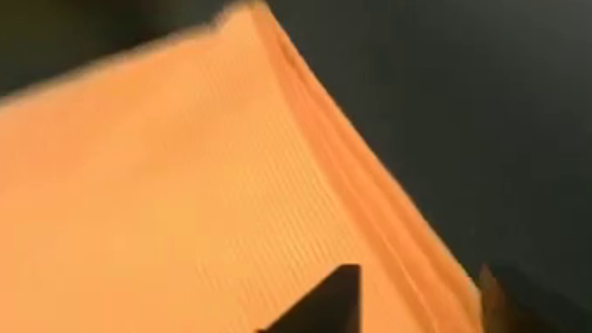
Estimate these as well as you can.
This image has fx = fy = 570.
What distance is the spot at (144, 241) from the camera at?
(a) 18.9cm (b) 30.4cm
=> (a)
Judge whether the spot at (187, 166) lies more than 50cm away from the camera.
(a) No (b) Yes
=> (a)
The spot at (531, 163) is how far from the camera?
(a) 11.5cm (b) 18.7cm
=> (b)
Please tell me the depth of the spot at (584, 168) as seen from the camera.
(a) 27.6cm (b) 12.0cm (c) 7.9cm (d) 18.2cm
=> (d)
Could you estimate how far the spot at (28, 269) is from the camera?
(a) 19.0cm (b) 35.3cm
=> (a)
Checking: how far is the spot at (432, 14) from my camera right now?
(a) 42.7cm (b) 25.0cm
=> (b)
What is the true 3D distance from the spot at (432, 14) to the spot at (144, 241)?
(a) 23.3cm (b) 10.4cm (c) 15.5cm
=> (c)
what is distance of the spot at (315, 42) to the camera
(a) 11.4cm (b) 24.8cm
=> (b)
